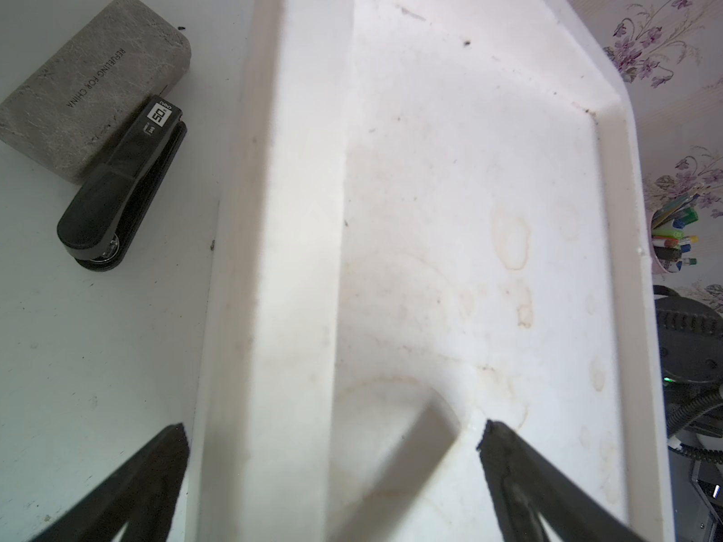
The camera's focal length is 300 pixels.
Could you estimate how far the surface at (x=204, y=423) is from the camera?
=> 8.4 cm.
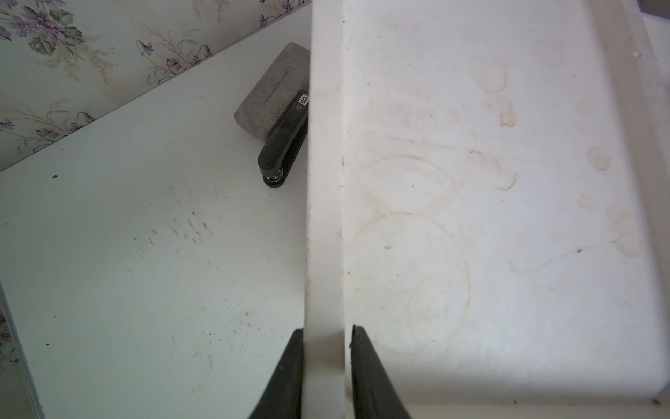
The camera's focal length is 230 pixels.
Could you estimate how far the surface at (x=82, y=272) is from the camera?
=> 35.5 cm.
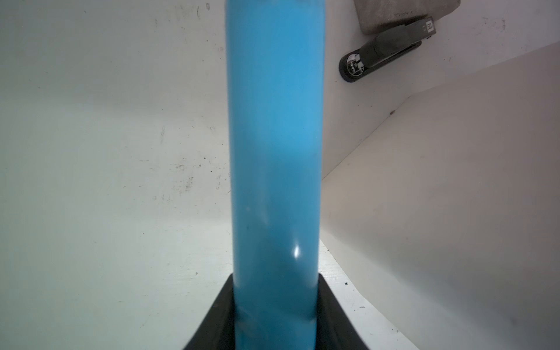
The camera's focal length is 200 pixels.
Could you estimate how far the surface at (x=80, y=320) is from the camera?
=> 21.4 cm.
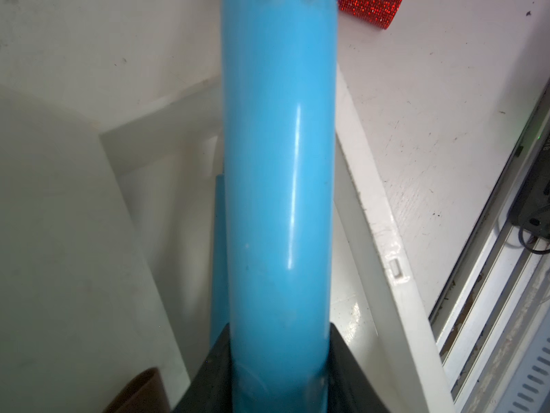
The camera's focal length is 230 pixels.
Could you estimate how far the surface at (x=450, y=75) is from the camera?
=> 24.3 cm.
